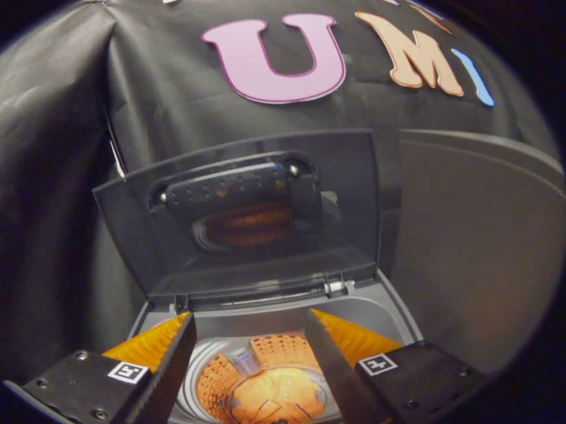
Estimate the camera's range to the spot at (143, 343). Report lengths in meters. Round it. Approximately 0.08 meters.
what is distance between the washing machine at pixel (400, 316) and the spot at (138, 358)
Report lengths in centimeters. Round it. Approximately 26 centimeters.
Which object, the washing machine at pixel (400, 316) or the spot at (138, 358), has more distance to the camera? The washing machine at pixel (400, 316).
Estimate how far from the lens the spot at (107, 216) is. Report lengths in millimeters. Approximately 220 millimeters.
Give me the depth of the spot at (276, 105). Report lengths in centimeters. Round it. Approximately 42 centimeters.
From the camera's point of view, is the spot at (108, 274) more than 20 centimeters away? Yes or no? Yes.
